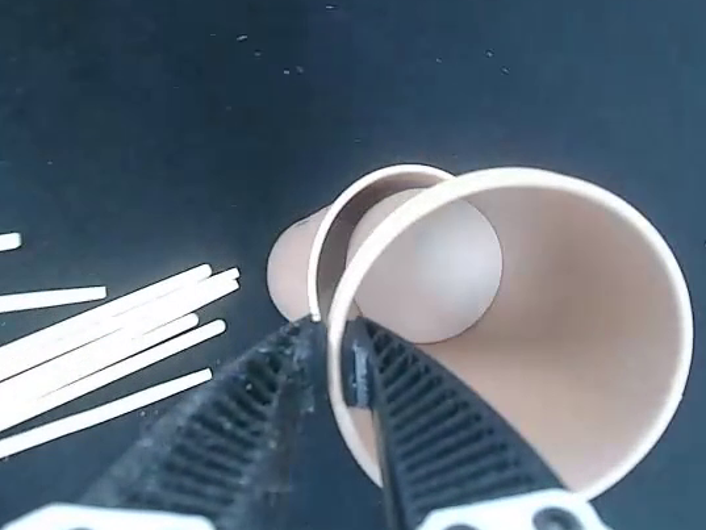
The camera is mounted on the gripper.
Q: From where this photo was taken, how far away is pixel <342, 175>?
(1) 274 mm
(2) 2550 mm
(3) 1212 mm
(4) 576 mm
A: 1
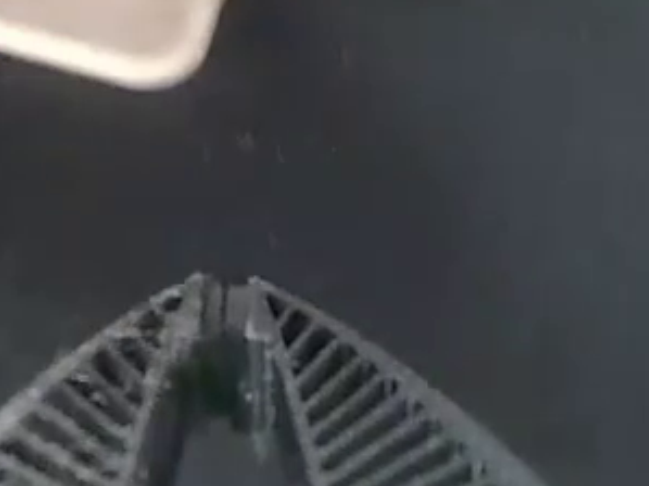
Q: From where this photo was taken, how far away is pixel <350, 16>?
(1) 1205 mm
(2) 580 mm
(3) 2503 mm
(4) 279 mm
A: 4
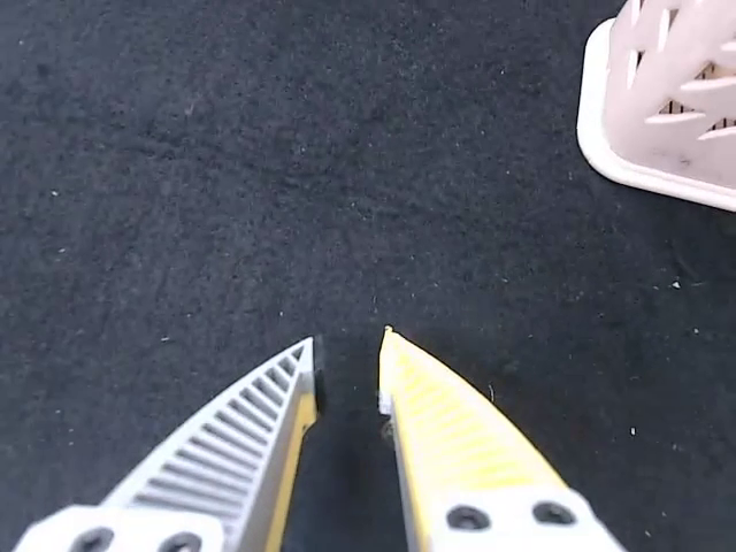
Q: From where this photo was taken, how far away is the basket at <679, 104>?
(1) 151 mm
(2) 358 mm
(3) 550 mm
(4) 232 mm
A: 1
